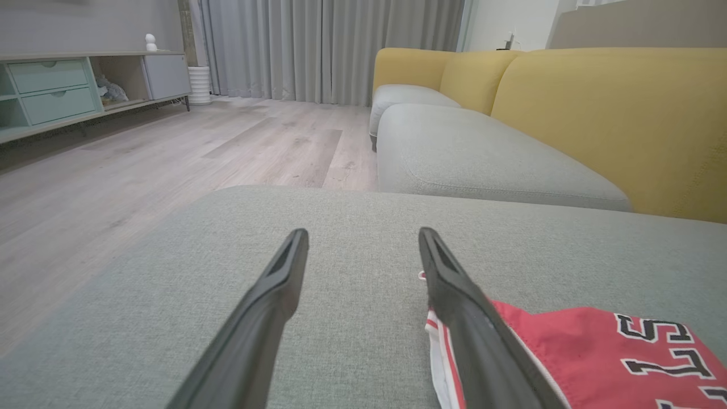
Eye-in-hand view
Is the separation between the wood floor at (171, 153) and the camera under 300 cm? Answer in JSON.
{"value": true}

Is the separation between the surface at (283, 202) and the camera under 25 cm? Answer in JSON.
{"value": false}

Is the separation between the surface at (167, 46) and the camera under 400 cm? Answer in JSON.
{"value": true}

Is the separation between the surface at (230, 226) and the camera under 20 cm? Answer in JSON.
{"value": false}

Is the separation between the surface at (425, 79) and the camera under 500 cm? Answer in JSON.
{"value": true}

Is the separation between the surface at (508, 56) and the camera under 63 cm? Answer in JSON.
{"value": false}

